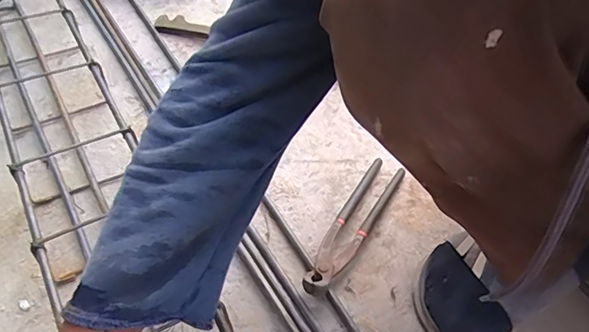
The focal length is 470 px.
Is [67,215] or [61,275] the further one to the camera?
[67,215]

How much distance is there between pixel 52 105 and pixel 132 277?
0.499 metres

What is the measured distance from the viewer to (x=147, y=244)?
1.012 ft

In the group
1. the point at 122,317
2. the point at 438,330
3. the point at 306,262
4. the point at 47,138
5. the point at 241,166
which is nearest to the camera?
the point at 122,317

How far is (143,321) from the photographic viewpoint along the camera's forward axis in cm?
30.9

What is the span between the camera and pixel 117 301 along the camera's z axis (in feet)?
0.964

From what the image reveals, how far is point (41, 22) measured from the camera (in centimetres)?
84.0

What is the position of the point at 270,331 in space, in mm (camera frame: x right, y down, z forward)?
(-25, 172, 474)

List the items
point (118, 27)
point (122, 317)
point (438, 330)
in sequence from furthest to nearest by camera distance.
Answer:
point (118, 27) > point (438, 330) > point (122, 317)

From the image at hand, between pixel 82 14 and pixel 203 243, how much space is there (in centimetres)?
72.5

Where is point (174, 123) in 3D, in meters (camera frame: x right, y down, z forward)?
(-0.085, -0.029, 0.333)

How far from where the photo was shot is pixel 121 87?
2.395 feet

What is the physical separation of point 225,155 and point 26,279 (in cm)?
33.1

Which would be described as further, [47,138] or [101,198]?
[47,138]

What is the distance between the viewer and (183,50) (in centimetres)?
80.3

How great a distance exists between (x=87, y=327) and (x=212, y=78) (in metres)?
0.184

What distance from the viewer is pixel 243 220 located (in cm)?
36.1

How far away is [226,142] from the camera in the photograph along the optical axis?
32.9 centimetres

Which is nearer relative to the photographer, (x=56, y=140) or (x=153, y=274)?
(x=153, y=274)

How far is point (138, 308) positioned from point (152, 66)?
1.801 ft

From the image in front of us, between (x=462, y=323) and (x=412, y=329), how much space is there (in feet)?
0.175

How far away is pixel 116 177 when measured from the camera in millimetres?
609

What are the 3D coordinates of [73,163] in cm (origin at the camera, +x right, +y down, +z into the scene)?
(-29.7, -0.2, 62.5)
